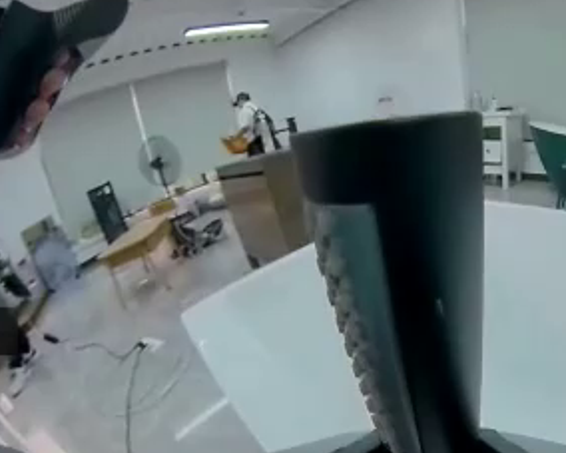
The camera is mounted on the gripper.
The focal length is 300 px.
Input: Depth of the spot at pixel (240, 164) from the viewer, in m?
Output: 1.80 m
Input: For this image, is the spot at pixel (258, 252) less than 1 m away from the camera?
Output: no
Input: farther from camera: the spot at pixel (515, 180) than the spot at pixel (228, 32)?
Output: no
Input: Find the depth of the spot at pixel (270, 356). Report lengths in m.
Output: 0.48 m
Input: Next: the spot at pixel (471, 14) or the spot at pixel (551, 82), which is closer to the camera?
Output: the spot at pixel (551, 82)
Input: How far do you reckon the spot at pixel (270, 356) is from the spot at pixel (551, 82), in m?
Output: 3.73 m
